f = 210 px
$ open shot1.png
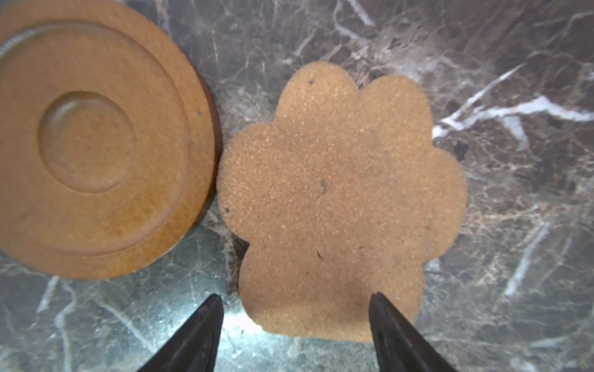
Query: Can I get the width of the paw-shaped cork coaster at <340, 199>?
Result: 114 mm
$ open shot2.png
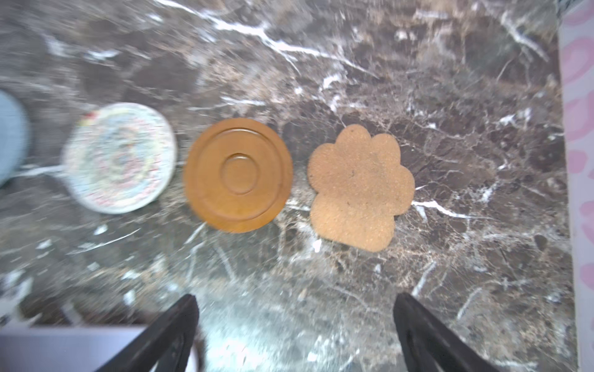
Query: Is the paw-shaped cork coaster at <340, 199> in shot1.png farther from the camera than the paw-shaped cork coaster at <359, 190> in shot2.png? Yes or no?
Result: No
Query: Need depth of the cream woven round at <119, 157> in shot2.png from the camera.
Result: 209 mm
